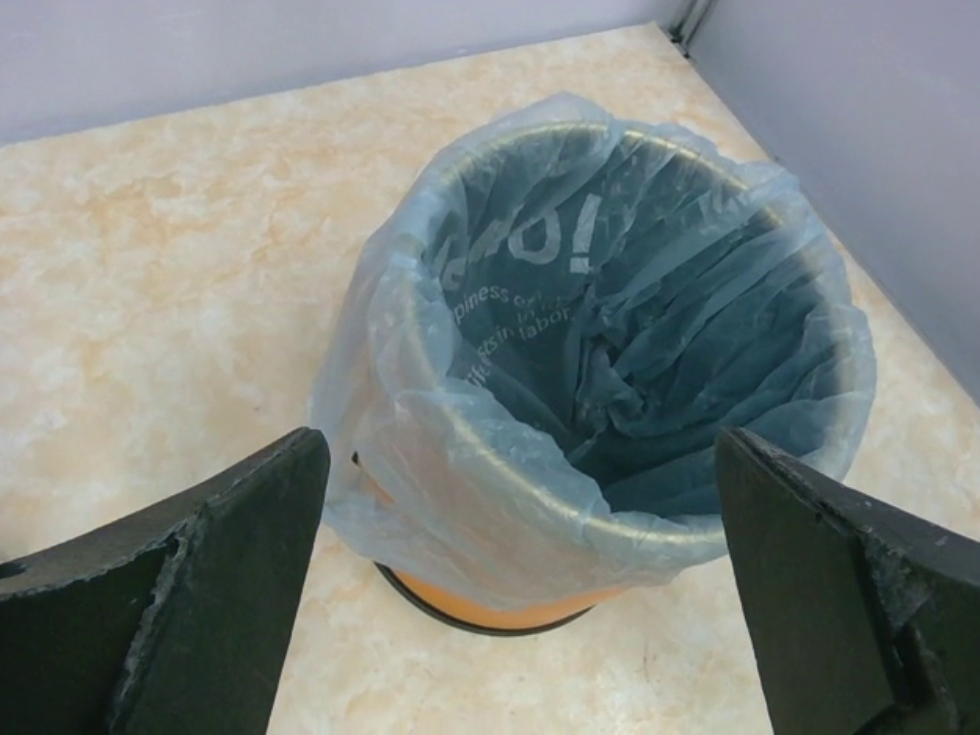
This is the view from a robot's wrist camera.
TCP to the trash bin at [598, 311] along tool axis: 24 centimetres
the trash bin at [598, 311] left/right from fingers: Right by 5 centimetres
